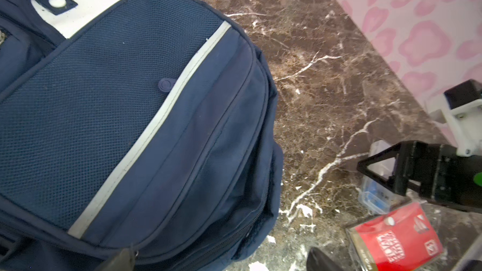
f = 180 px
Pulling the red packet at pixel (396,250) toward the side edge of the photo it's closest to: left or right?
right
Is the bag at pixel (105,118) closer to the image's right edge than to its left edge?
no
